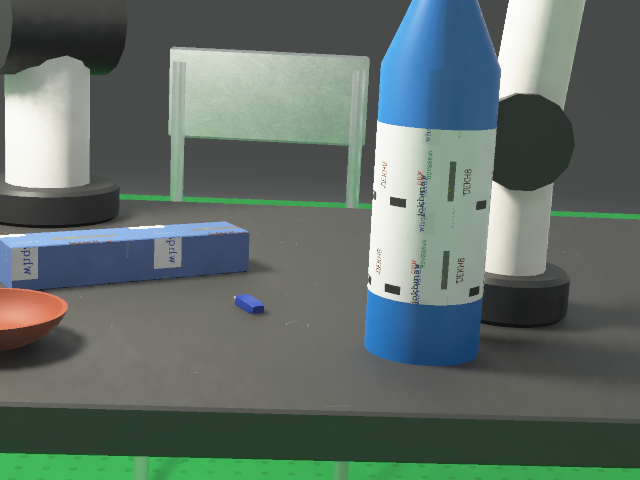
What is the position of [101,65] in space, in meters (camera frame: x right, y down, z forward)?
(-0.217, -0.174, 1.070)

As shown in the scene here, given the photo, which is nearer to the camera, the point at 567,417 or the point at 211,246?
the point at 567,417

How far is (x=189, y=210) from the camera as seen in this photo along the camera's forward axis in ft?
3.822

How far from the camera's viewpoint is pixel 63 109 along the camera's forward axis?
1.046 meters

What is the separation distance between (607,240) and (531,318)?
375 millimetres

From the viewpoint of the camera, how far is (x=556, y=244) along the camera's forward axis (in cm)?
108.1

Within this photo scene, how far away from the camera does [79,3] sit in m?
1.025

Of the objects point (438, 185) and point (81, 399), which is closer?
point (81, 399)

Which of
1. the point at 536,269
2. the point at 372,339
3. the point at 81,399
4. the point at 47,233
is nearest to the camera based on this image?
the point at 81,399

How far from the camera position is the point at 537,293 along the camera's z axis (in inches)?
30.34

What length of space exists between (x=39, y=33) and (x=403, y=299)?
50.9 centimetres

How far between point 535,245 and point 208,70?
157.7 cm

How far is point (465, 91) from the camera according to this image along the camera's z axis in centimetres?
64.9

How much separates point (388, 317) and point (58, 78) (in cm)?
50.3

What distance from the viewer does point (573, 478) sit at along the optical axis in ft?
7.450

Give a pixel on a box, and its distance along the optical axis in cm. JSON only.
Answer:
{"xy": [121, 255], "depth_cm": 84.3}

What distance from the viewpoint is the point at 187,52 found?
2.262 meters

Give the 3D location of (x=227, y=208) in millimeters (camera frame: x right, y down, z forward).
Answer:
(-102, -35, 1188)
